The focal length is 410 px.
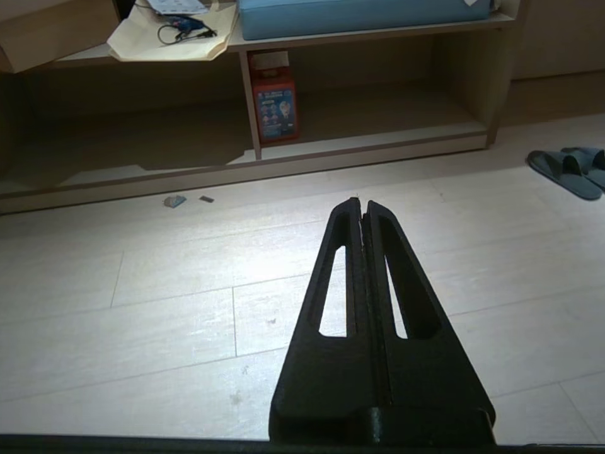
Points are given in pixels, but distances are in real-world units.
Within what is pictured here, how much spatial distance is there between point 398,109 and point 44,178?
120.0 cm

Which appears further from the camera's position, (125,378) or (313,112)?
(313,112)

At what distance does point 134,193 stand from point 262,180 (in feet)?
1.294

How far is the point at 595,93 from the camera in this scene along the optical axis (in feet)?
5.559

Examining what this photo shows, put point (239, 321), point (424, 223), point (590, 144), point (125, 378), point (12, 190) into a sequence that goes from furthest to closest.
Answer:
point (590, 144) > point (12, 190) > point (424, 223) > point (239, 321) > point (125, 378)

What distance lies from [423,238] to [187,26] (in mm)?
871

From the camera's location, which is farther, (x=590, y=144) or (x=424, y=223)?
(x=590, y=144)

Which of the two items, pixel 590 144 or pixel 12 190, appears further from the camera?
pixel 590 144

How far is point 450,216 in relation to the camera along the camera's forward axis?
1.149 meters

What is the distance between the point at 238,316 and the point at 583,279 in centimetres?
82.1

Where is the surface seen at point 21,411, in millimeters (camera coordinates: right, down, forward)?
(-526, 347, 789)

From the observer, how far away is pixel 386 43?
1.591 metres

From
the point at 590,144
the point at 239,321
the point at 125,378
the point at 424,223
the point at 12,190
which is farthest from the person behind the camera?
the point at 590,144

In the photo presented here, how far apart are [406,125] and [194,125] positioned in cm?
75.0

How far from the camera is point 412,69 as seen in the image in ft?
5.524

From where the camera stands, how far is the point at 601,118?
1.535 metres

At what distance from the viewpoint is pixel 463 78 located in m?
1.471

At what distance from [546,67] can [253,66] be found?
1.382 metres

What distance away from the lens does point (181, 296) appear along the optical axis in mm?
984

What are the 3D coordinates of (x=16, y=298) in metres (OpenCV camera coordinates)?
(-0.684, 0.171, 1.010)

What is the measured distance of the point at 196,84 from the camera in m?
1.589

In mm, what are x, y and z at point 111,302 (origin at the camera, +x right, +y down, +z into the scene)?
(-447, 177, 984)

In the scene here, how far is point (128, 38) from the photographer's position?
107.5 cm
